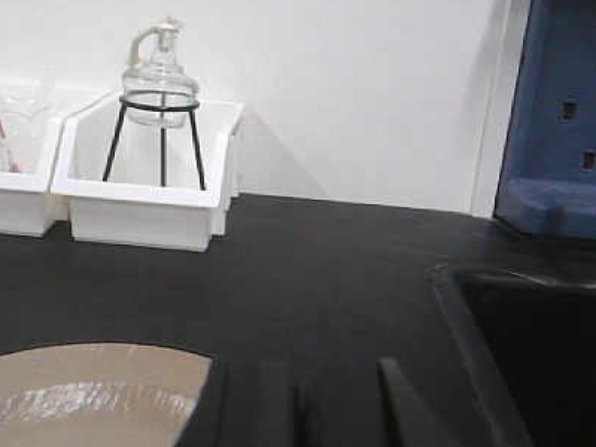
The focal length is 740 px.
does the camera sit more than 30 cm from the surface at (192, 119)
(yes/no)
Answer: Yes
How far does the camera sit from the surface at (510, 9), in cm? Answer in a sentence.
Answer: Looking through the camera, the surface at (510, 9) is about 83.6 cm away.
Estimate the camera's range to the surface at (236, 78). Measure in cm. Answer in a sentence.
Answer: Seen from the camera, the surface at (236, 78) lies at a depth of 87.8 cm.
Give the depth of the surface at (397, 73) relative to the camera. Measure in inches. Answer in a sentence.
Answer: Along the camera's viewing axis, the surface at (397, 73) is 34.3 in out.
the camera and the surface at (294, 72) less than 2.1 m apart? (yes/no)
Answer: Yes
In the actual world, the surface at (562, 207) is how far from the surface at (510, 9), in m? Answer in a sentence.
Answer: In the real scene, the surface at (562, 207) and the surface at (510, 9) are separated by 0.233 m, point to point.
